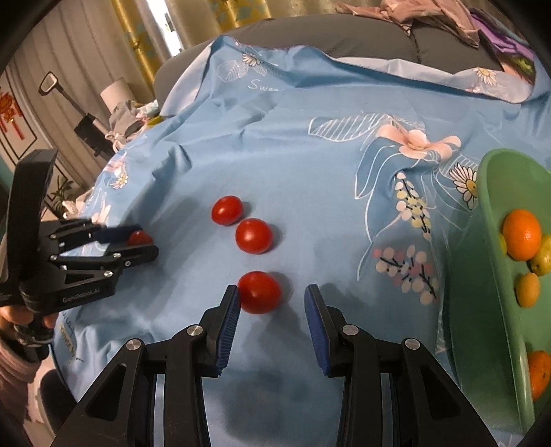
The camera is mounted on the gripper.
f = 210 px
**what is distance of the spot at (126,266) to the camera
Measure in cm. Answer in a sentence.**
The distance from the camera to the spot at (126,266) is 15.1 centimeters.

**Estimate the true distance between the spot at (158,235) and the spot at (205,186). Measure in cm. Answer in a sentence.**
The straight-line distance between the spot at (158,235) and the spot at (205,186) is 7.9 centimeters.

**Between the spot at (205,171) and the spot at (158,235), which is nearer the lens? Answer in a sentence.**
Out of the spot at (158,235) and the spot at (205,171), closest to the camera is the spot at (158,235).

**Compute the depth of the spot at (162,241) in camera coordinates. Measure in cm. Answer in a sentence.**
From where the picture was taken, the spot at (162,241) is about 20.4 centimeters away.

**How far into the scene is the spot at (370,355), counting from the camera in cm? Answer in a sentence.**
Relative to the camera, the spot at (370,355) sits at a depth of 6.2 centimeters.

